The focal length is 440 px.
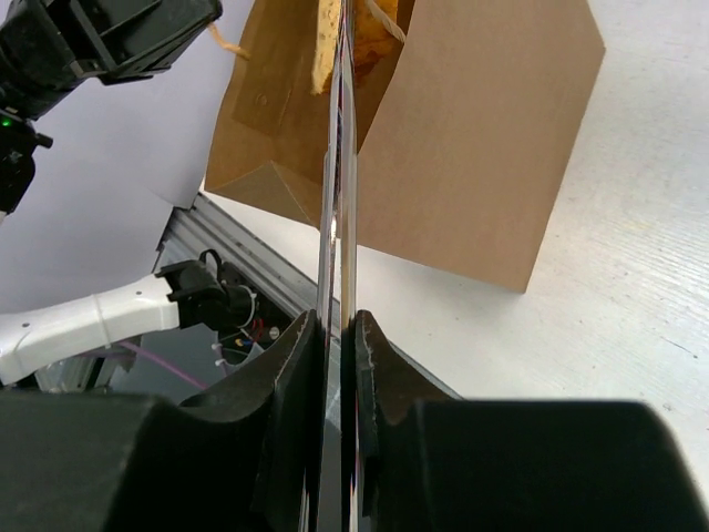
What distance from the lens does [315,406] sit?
0.400 feet

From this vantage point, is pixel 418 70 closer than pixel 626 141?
Yes

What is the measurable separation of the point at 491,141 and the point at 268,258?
453 mm

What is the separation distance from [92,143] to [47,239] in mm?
180

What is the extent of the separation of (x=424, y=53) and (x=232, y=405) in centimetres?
22.1

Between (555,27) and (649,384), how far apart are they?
308 millimetres

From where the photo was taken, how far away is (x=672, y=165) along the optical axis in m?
0.384

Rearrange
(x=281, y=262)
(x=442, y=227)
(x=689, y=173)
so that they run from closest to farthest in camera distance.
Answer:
(x=442, y=227) → (x=689, y=173) → (x=281, y=262)

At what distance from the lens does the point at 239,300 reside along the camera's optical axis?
2.097ft

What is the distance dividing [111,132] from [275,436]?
0.797m

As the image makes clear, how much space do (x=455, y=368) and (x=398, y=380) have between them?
41.6 centimetres

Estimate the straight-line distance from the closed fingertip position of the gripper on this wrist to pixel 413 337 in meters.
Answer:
0.380

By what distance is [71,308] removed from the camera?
19.89 inches

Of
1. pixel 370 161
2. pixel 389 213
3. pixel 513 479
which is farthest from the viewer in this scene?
pixel 389 213

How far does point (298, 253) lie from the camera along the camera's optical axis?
65.1 centimetres

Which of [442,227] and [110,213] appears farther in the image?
[110,213]

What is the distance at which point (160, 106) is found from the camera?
2.446ft

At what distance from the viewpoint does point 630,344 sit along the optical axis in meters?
0.387

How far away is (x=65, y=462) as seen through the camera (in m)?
0.031

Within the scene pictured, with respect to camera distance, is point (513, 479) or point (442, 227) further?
point (442, 227)

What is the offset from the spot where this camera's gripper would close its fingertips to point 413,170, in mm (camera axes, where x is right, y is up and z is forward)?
(41, 76, 104)

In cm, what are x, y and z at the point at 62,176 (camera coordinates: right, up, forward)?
(-47.1, 15.4, 69.2)

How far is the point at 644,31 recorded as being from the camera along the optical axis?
41.1 centimetres

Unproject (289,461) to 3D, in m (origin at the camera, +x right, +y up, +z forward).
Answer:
(-0.012, -0.036, 0.083)

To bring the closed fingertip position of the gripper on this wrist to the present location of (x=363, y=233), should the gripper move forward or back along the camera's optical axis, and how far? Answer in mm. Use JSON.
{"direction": "forward", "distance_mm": 88}

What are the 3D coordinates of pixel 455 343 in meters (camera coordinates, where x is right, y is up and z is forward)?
(0.113, -0.078, 0.484)

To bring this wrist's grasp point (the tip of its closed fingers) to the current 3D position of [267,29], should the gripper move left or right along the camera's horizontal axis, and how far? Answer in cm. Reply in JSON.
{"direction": "left", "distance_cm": 5.0}
